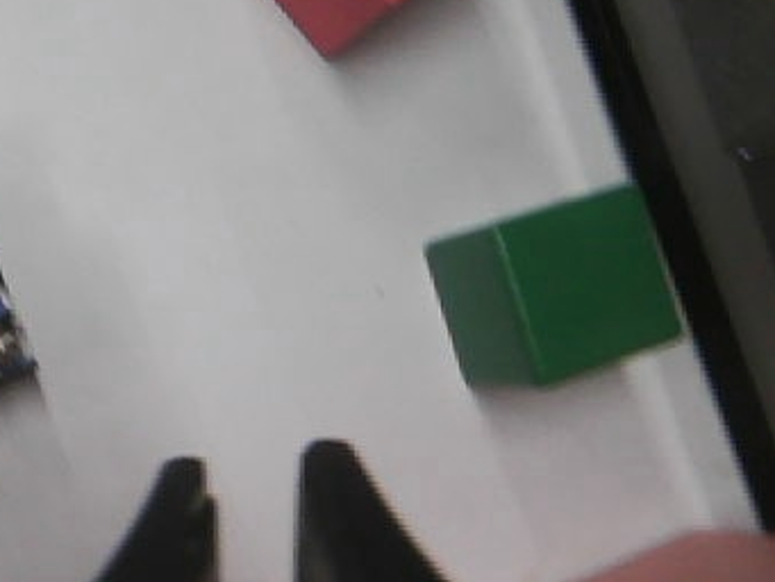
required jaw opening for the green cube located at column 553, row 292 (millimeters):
65
